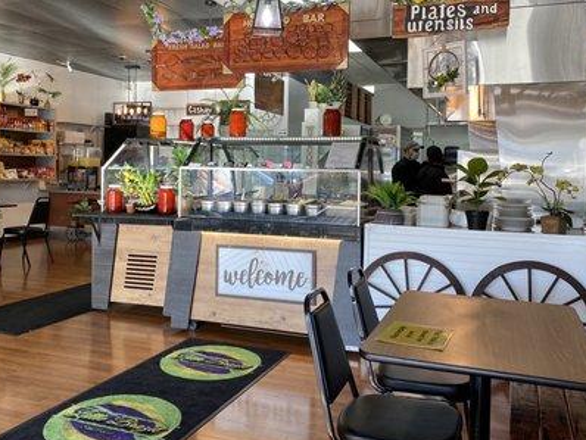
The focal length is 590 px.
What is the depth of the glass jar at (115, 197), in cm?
575.0
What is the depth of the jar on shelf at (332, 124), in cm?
511.7
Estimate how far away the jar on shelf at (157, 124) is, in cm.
612.5
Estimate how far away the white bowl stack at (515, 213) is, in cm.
422.3
